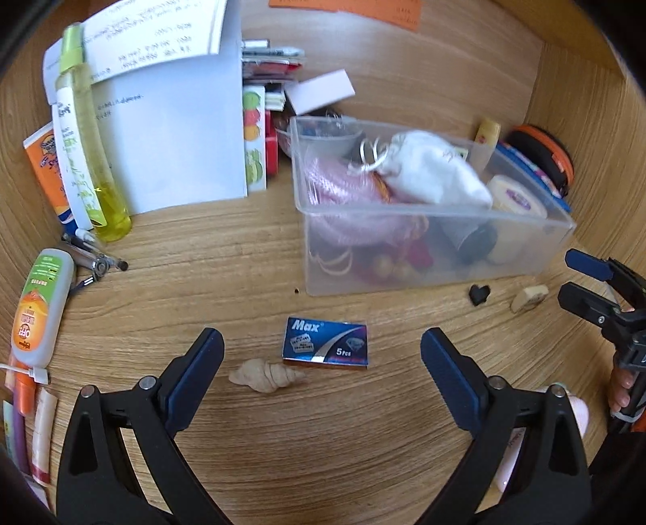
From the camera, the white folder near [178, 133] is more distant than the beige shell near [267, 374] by 5.3 centimetres.
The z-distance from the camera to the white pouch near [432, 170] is 14.2 centimetres.
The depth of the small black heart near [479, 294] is 16.3 centimetres.
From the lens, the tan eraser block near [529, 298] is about 14.8 centimetres away.
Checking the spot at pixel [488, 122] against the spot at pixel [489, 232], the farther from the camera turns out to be the spot at pixel [488, 122].
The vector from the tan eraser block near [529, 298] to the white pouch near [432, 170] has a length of 13.1 centimetres.
